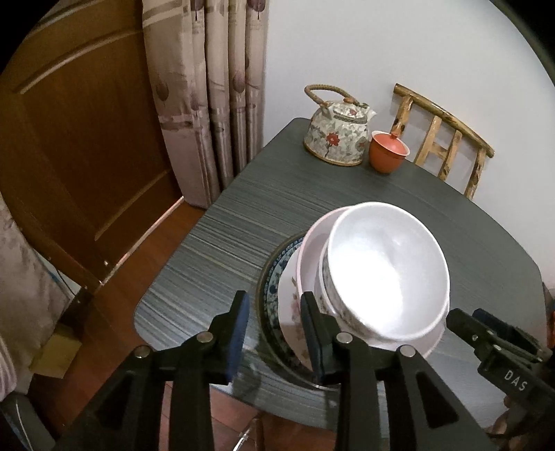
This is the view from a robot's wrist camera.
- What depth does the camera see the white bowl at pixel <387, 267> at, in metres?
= 0.183
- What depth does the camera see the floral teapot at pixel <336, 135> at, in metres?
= 0.350
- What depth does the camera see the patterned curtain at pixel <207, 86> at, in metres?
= 0.533
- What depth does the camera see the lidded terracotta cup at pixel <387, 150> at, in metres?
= 0.343
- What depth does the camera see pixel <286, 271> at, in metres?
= 0.216
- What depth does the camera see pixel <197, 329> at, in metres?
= 0.212
